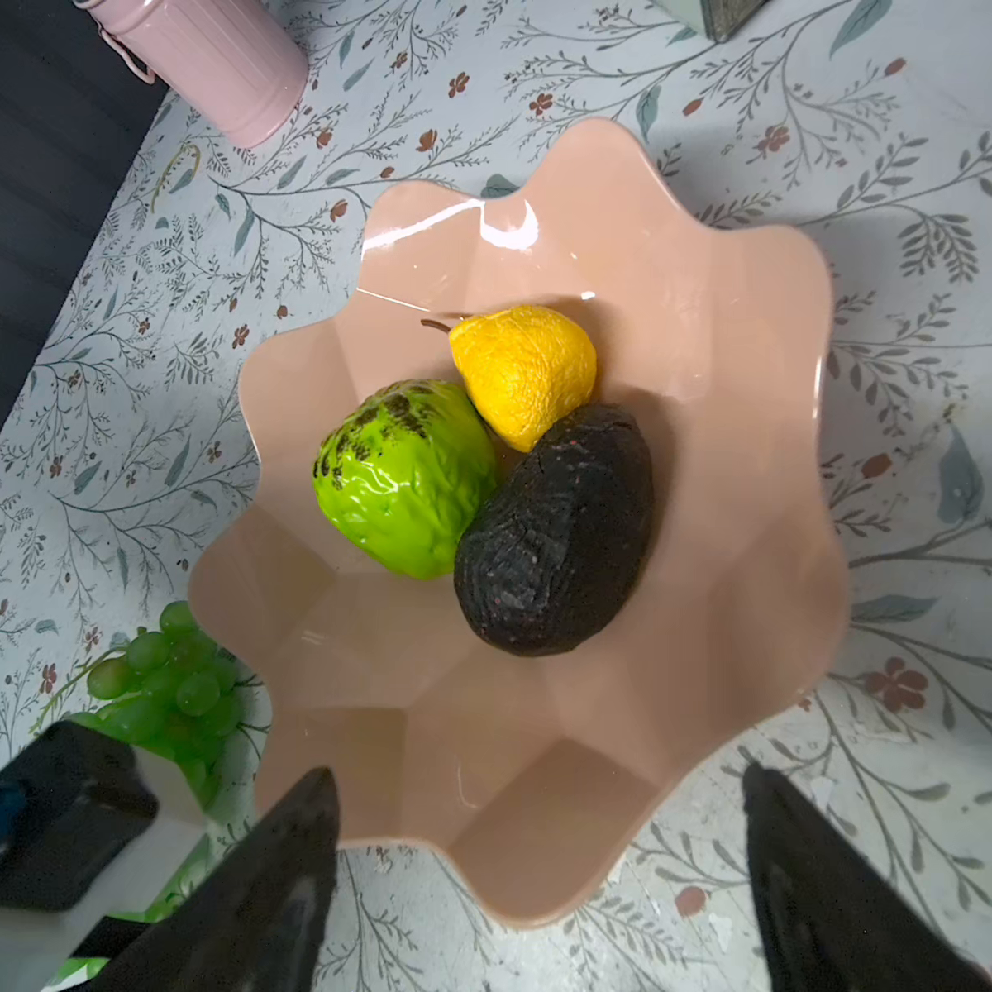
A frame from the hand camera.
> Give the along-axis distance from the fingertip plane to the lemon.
Roughly 5.3 in
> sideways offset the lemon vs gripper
0.2 in to the left
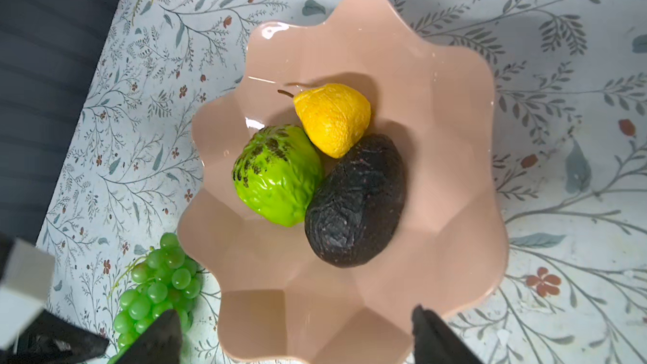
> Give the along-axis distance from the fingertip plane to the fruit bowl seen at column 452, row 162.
Roughly 4.4 in
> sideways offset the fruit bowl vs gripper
3.8 in to the right
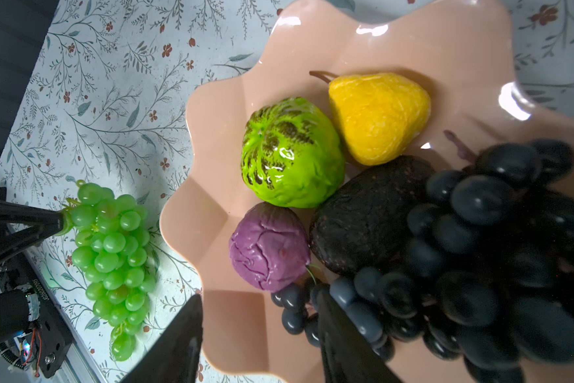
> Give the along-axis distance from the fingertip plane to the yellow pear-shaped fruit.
Roughly 2.5 in
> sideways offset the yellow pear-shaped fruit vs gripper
2.7 in to the right
